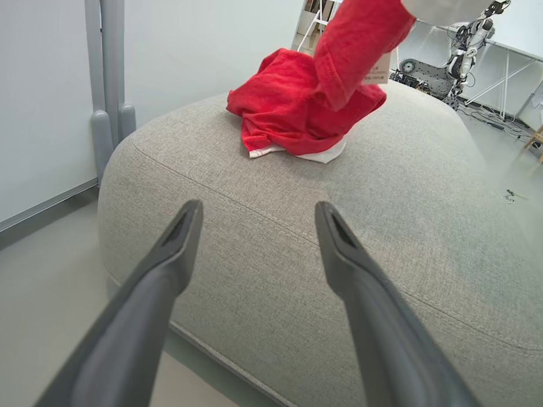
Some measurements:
What distance separates point (491,268) from the camera? (Unit: centimeters) Answer: That's 28.3 cm.
What distance separates point (329,226) from the camera? (Unit: centimeters) Answer: That's 9.2 cm.
What distance separates point (461,148) from the camera? (Unit: centimeters) Answer: That's 53.6 cm.
What distance separates point (348,286) from the camera? (Unit: centimeters) Answer: That's 7.8 cm.
